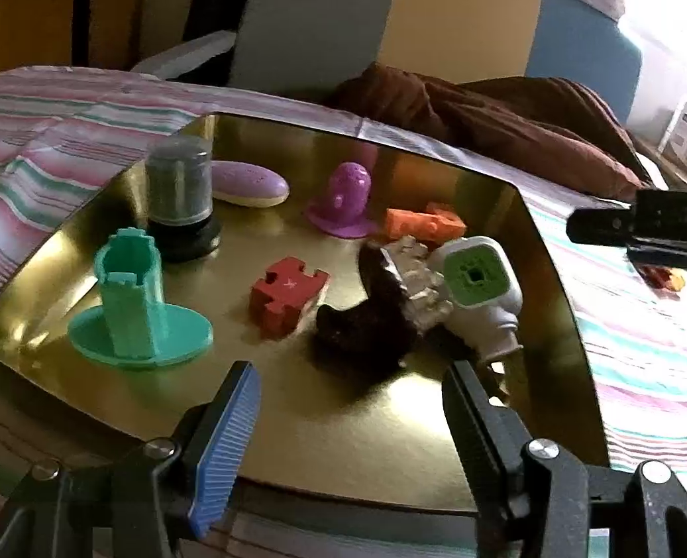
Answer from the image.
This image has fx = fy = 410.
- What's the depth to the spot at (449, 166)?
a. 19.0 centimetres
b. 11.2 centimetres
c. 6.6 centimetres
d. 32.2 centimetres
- d
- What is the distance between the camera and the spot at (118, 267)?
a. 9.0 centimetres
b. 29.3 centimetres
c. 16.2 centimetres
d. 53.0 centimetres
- c
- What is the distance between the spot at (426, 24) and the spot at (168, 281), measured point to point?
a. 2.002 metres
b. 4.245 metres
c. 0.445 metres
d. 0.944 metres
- d
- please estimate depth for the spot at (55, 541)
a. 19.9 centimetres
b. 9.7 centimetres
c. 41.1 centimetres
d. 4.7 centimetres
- d
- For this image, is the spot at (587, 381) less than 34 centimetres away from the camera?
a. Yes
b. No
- a
